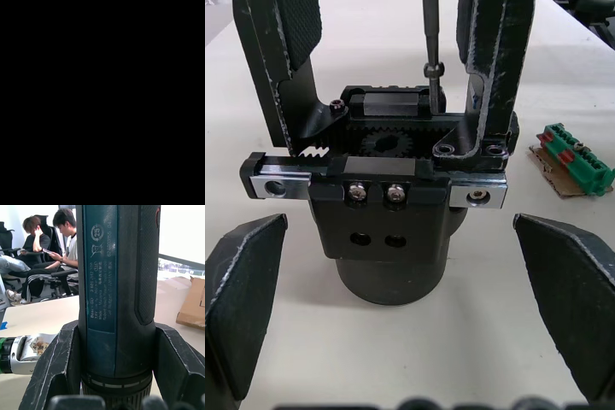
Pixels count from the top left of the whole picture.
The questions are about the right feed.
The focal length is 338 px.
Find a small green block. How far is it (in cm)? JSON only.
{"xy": [576, 158], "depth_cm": 16.9}
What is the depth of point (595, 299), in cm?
6.6
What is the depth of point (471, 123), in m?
0.094
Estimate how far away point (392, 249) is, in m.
0.097
